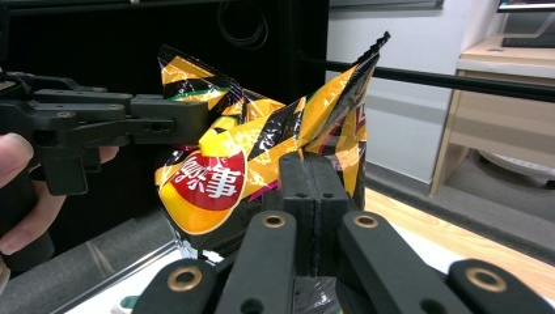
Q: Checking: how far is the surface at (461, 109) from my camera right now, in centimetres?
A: I'd say 128.2 centimetres.
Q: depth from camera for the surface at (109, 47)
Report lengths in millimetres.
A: Looks like 1049 millimetres.
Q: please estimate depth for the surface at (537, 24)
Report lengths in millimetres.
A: 1536 millimetres.
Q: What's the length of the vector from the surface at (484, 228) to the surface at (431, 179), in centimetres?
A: Somewhere around 32.0 centimetres.
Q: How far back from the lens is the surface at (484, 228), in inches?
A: About 50.6 inches from the camera.
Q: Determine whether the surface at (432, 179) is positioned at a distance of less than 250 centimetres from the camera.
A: yes
